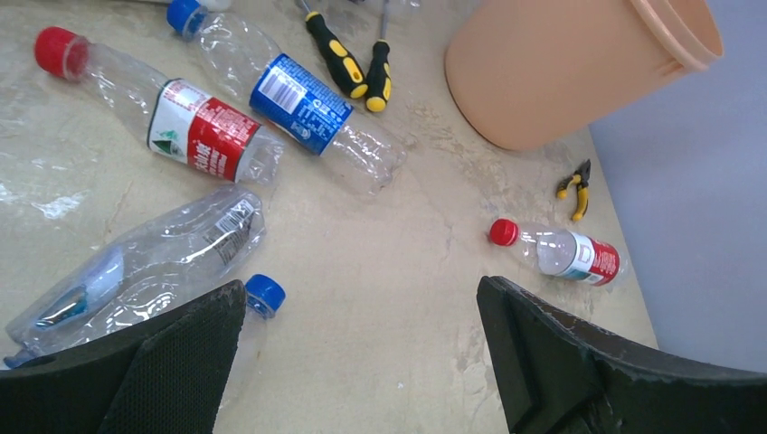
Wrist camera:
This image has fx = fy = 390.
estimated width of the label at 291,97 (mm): 51
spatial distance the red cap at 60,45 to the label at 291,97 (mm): 155
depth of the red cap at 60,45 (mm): 258
